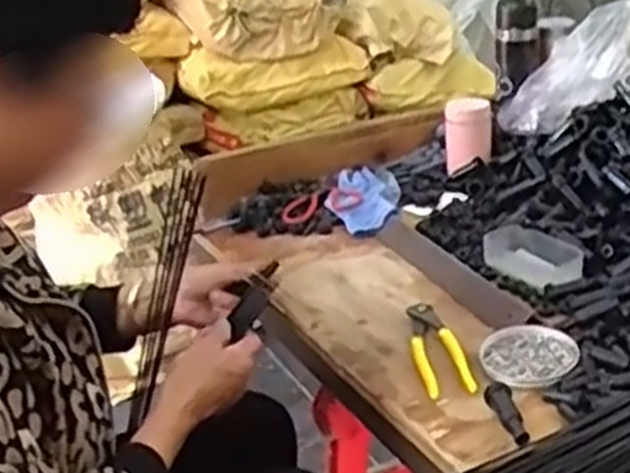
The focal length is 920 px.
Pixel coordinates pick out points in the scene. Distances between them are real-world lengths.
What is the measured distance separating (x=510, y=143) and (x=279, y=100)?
1.082 metres

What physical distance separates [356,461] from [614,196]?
1.681ft

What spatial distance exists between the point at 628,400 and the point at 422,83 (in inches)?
67.55

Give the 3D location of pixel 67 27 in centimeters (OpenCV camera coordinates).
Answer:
(-21.0, -17.7, 79.6)

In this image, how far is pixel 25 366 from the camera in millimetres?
675

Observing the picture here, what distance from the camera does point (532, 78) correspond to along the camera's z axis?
126.0 cm

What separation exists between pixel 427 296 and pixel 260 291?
0.184m

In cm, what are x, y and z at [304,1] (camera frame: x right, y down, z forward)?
(-2.4, -55.7, 218.2)

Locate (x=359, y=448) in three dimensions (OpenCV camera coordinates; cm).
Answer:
(6.2, 28.8, 124.8)

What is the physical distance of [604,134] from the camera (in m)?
1.086

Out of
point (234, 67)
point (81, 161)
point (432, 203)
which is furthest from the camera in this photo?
point (234, 67)

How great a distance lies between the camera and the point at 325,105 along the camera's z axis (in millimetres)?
2317

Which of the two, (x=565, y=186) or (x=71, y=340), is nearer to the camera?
(x=71, y=340)

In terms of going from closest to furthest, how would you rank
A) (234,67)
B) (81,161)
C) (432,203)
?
(81,161) → (432,203) → (234,67)

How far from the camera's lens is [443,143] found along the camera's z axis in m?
1.350

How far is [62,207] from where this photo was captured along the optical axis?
80.21 inches

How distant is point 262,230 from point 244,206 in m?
0.059

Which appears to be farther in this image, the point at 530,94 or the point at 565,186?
the point at 530,94

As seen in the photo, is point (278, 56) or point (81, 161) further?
point (278, 56)

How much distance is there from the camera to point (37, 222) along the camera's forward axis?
2.096 metres

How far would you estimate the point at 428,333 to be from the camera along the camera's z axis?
2.963 ft

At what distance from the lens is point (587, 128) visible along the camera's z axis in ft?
3.717

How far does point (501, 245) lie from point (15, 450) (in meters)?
0.599
